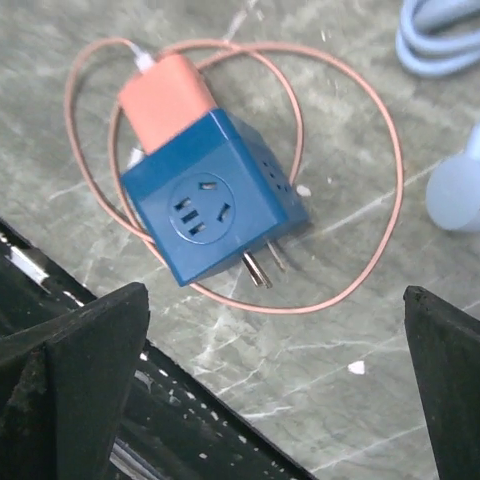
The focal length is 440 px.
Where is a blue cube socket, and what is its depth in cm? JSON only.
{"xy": [210, 192], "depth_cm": 18.8}
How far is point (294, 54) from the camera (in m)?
0.233
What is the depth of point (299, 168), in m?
0.241
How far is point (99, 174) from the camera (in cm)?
26.2
